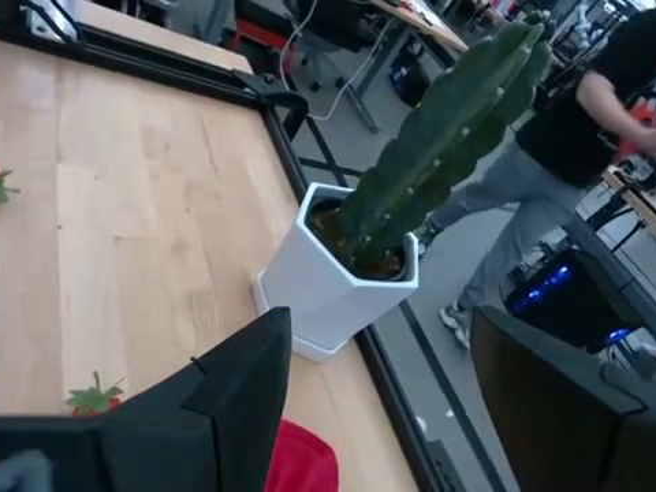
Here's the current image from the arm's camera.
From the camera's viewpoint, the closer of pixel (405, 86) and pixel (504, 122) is pixel (504, 122).
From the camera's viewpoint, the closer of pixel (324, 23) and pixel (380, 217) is pixel (380, 217).
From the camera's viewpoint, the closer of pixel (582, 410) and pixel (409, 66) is pixel (582, 410).
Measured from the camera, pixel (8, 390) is 31.6 centimeters away.
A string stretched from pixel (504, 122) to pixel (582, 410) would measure 30.3 centimeters.
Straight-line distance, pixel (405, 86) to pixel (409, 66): 17.2 centimeters.
